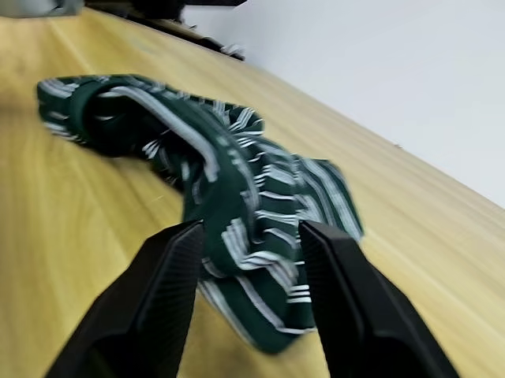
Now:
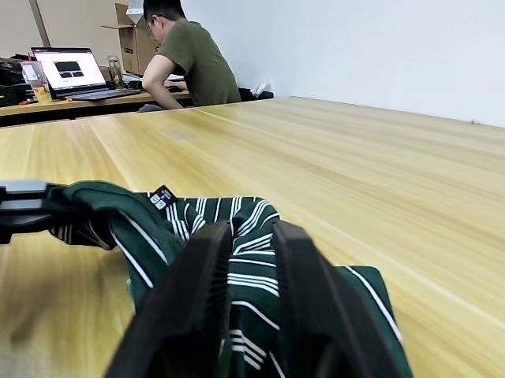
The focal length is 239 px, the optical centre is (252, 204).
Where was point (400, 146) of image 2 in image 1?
[342, 137]
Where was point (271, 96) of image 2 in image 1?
[242, 59]
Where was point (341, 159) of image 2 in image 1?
[298, 127]
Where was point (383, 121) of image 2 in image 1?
[332, 117]
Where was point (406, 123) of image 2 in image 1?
[348, 125]
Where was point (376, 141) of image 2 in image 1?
[325, 127]
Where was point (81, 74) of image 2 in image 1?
out of view
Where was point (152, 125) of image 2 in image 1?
[109, 24]
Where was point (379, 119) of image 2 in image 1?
[329, 115]
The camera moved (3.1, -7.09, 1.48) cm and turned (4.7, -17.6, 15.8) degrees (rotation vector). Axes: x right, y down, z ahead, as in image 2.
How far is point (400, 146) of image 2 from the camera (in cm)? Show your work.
In image 1: (342, 137)
Lens distortion: small
Without the rotation = (342, 137) rotated by (-4.7, 17.6, -15.8) degrees = (411, 112)
Disparity in y = 112 - 146 = -34 px
Pixels from centre = 112 - 204 = -92 px
Depth = (focal length · move down - pixels from centre · move ahead) / disparity = (239 · (-7.09) - (-92) · 1.48) / (-34) = (-1694.51 - (-136.16)) / (-34) = -1558.35 / (-34) = 45.8 cm
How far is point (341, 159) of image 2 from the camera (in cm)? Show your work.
In image 1: (298, 127)
Lens distortion: small
Without the rotation = (298, 127) rotated by (-4.7, 17.6, -15.8) degrees = (355, 121)
Disparity in y = 121 - 159 = -38 px
Pixels from centre = 121 - 204 = -83 px
Depth = (focal length · move down - pixels from centre · move ahead) / disparity = (239 · (-7.09) - (-83) · 1.48) / (-38) = (-1694.51 - (-122.84)) / (-38) = -1571.67 / (-38) = 41.4 cm
